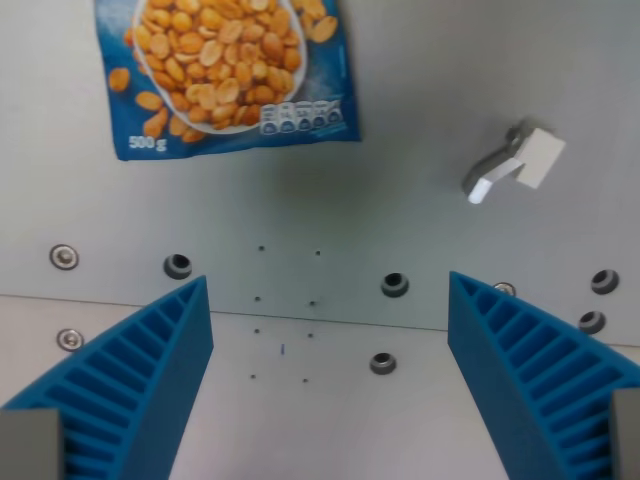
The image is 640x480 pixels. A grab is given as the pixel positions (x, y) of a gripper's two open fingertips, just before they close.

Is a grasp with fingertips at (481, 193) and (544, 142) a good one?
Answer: No

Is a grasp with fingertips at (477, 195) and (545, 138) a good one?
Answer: No

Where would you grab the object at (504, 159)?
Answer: [[484, 138], [537, 194]]

